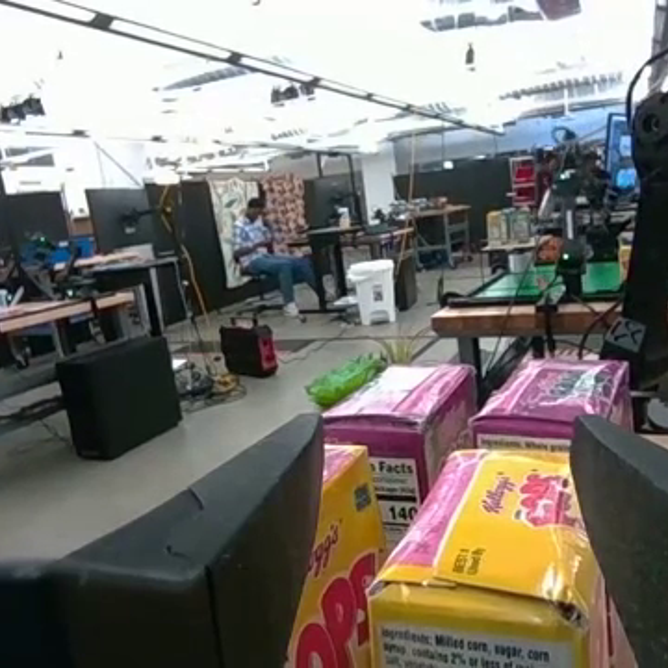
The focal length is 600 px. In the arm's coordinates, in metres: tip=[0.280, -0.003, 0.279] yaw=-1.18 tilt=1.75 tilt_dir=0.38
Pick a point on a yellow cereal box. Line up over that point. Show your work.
Yellow cereal box: pixel (485, 594)
Spot straight below the gripper: (469, 585)
Gap right in the image ≈ 0.003 m
Gap up in the image ≈ -0.001 m
Image right, in the arm's axes = (cos(yaw), sin(yaw)) = (cos(-1.18), sin(-1.18)) = (0.381, -0.925)
Image up, in the arm's axes = (-sin(yaw), cos(yaw)) = (0.925, 0.381)
Move = gap right × image right + gap up × image up = 0.003 × (0.381, -0.925) + (-0.001) × (0.925, 0.381) = (0.000, -0.003) m
New position = tip + move = (0.280, -0.003) + (0.000, -0.003) = (0.280, -0.006) m
Length of the move = √(0.000² + (-0.003)²) = 0.003 m
Lined up before the move (within 0.02 m)? 0.003 < 0.02, so yes
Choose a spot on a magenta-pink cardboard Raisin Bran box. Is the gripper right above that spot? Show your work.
Magenta-pink cardboard Raisin Bran box: pixel (403, 416)
Spot straight below the gripper: (469, 585)
Gap right in the image ≈ -0.013 m
Gap up in the image ≈ 0.123 m
Image right, in the arm's axes = (cos(yaw), sin(yaw)) = (cos(-1.18), sin(-1.18)) = (0.381, -0.925)
Image up, in the arm's axes = (-sin(yaw), cos(yaw)) = (0.925, 0.381)
Move = gap right × image right + gap up × image up = -0.013 × (0.381, -0.925) + 0.123 × (0.925, 0.381) = (0.109, 0.059) m
New position = tip + move = (0.280, -0.003) + (0.109, 0.059) = (0.389, 0.056) m
Length of the move = √(0.109² + 0.059²) = 0.124 m
Lined up (within 0.02 m)? 0.124 ≥ 0.02, so no
